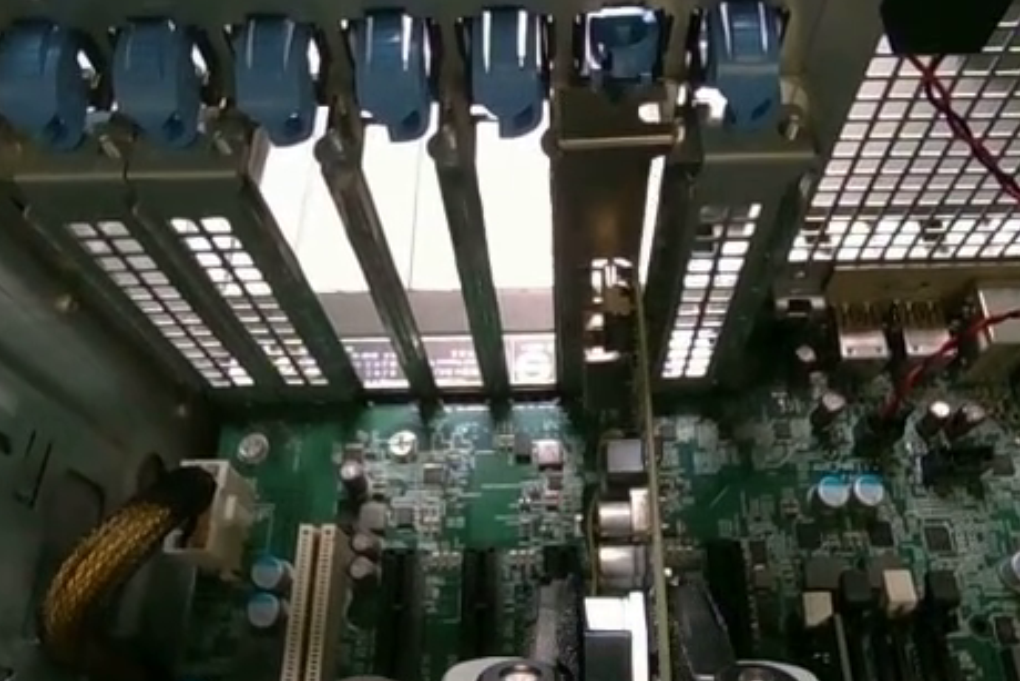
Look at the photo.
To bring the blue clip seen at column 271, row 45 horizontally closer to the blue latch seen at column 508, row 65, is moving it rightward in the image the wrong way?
no

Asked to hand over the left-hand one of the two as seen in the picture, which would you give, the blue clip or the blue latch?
the blue clip

